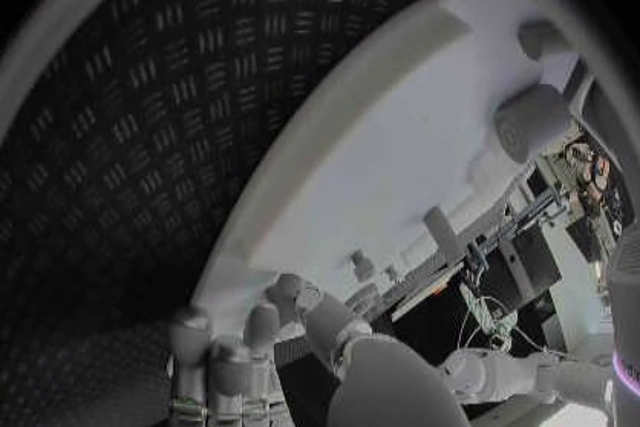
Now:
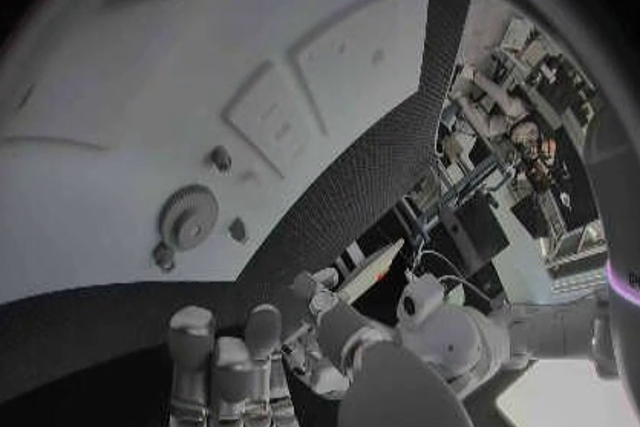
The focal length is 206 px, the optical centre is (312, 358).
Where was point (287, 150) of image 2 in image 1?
[419, 257]
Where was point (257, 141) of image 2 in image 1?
[410, 260]
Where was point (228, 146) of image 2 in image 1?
[395, 263]
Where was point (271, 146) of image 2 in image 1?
[414, 259]
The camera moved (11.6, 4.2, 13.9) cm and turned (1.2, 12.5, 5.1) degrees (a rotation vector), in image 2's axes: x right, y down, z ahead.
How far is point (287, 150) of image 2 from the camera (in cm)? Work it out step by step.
Same point in image 1: (419, 257)
Lens distortion: too large to triangulate
Estimated depth: about 17.2 cm
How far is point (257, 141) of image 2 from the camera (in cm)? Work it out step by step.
Same point in image 1: (410, 260)
Lens distortion: too large to triangulate
Estimated depth: about 14.2 cm
